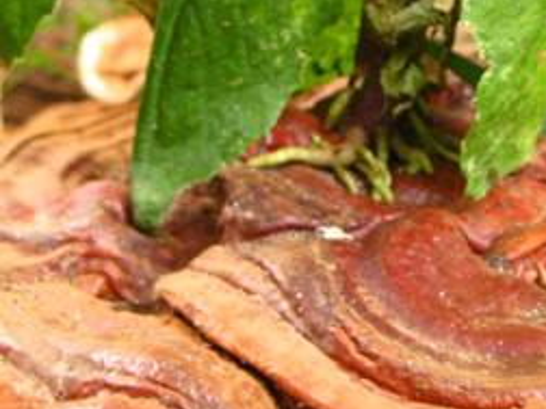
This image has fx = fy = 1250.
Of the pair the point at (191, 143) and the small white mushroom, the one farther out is the small white mushroom.
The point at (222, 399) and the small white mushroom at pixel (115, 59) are 16.8 cm apart.
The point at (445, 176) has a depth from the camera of 24.1 cm.
